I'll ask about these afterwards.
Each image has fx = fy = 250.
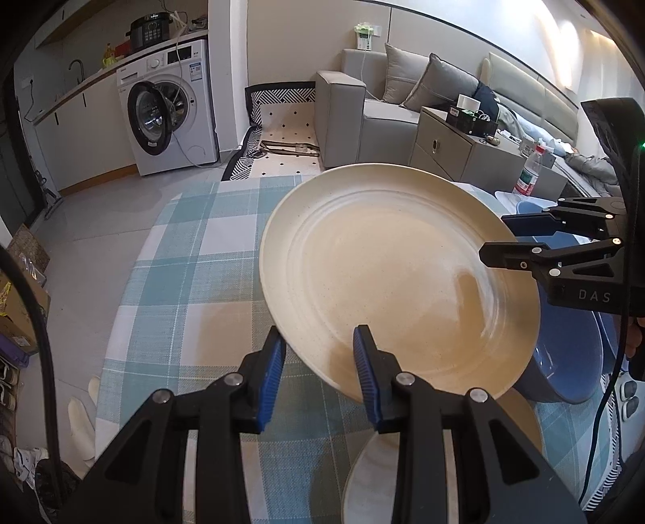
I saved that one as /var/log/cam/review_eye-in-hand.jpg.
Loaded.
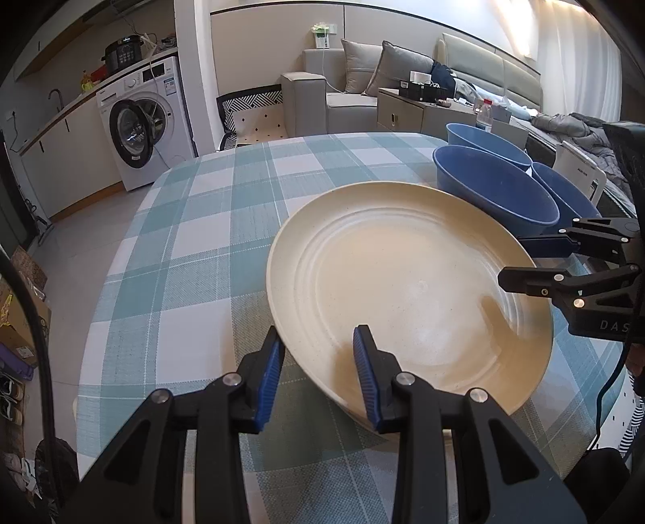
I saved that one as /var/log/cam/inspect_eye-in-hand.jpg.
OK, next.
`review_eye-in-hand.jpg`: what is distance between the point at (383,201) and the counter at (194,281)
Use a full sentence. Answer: In the real scene, the point at (383,201) and the counter at (194,281) are separated by 22.8 cm, point to point.
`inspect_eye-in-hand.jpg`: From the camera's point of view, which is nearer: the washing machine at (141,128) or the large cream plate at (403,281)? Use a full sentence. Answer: Measured from the camera, the closer of the washing machine at (141,128) and the large cream plate at (403,281) is the large cream plate.
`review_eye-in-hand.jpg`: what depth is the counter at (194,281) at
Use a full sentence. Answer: Measured from the camera, the counter at (194,281) is 26.8 cm away.
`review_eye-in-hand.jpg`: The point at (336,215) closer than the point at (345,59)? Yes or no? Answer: Yes
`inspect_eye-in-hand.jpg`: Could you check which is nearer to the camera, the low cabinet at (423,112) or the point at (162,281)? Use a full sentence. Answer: Between the low cabinet at (423,112) and the point at (162,281), the one that comes first in depth is the point at (162,281).
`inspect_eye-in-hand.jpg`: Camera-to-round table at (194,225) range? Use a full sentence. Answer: The distance between the lens and the round table at (194,225) is 29.2 cm.
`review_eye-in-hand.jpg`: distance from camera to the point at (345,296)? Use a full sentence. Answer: The camera sees the point at (345,296) at a depth of 15.6 cm.
